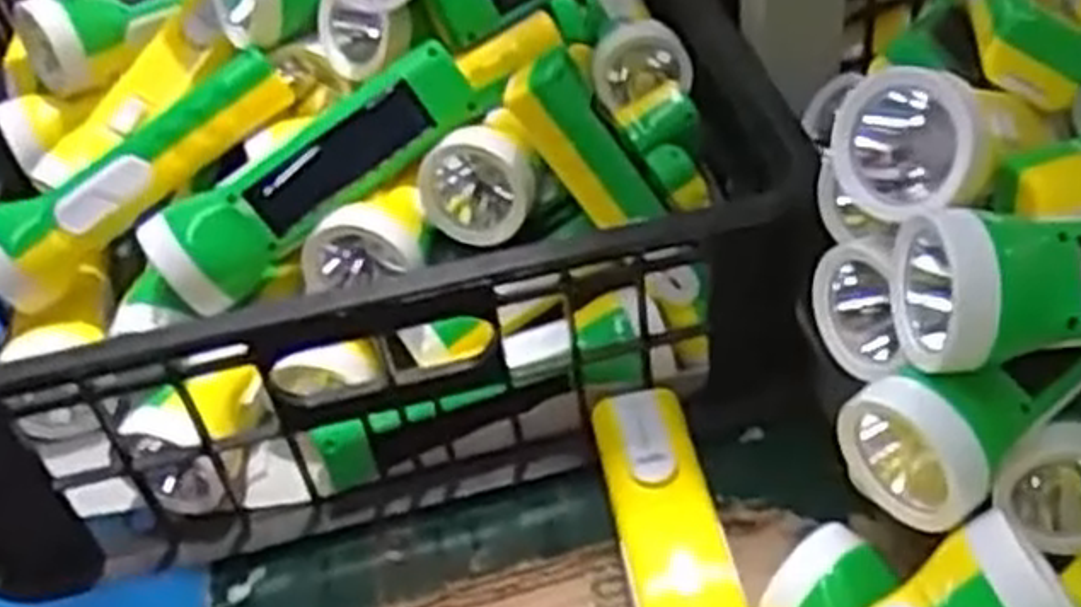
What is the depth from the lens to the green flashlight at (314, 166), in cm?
57.0
